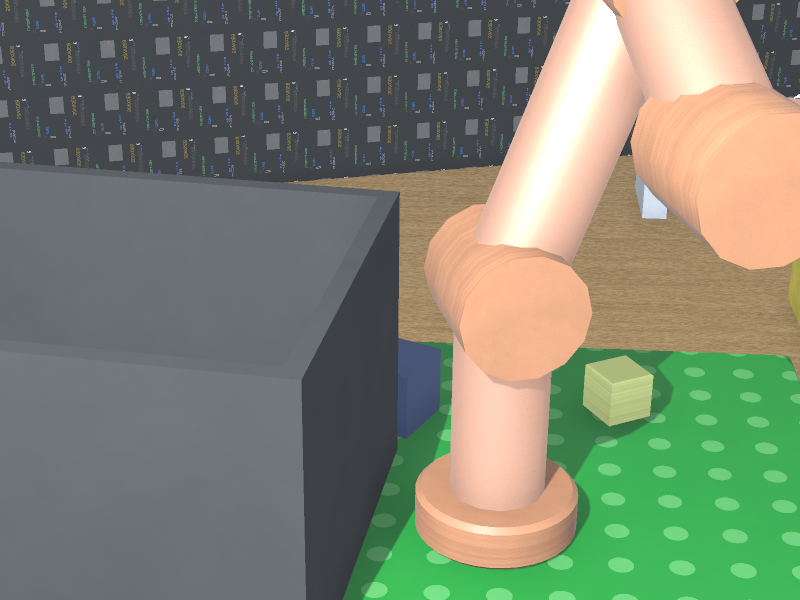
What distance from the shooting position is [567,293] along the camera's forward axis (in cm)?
95.6

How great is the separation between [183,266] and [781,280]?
2874mm

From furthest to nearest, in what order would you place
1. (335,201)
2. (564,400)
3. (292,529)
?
(564,400) > (335,201) > (292,529)

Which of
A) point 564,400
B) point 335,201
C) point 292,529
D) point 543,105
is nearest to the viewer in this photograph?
point 292,529

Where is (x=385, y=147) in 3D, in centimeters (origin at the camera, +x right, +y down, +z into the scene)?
(-4.3, -45.7, 441.1)

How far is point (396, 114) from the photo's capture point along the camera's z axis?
4.376m

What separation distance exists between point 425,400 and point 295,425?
38.7cm

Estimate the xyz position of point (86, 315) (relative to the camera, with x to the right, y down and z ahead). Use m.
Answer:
(-0.247, 0.012, 1.162)

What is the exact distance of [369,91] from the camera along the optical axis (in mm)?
4325

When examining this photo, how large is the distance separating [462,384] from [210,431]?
22.6 cm

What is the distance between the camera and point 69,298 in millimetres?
1159

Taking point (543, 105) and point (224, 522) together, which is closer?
point (224, 522)

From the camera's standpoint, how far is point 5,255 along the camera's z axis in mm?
1153

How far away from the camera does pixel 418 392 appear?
1.193 meters

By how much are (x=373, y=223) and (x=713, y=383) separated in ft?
1.339

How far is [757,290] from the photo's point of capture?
12.168 feet

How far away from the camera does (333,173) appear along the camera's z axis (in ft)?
14.449

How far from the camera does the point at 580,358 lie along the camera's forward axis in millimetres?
1324

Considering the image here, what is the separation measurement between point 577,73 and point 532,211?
3.64 inches

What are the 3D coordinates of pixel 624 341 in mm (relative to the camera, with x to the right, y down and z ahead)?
(525, 97, 3442)

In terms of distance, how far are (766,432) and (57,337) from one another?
580 mm

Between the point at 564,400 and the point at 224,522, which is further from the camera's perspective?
the point at 564,400

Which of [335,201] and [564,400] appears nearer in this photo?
[335,201]
